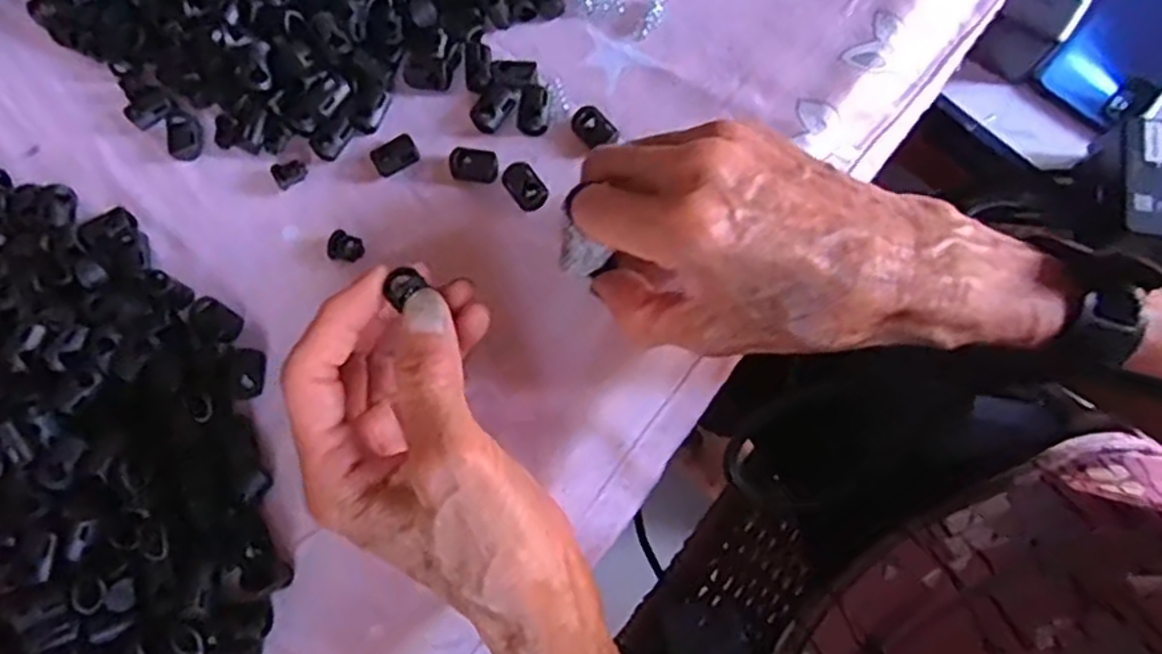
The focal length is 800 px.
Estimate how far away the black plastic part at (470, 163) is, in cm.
34.1
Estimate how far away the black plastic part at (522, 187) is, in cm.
33.9
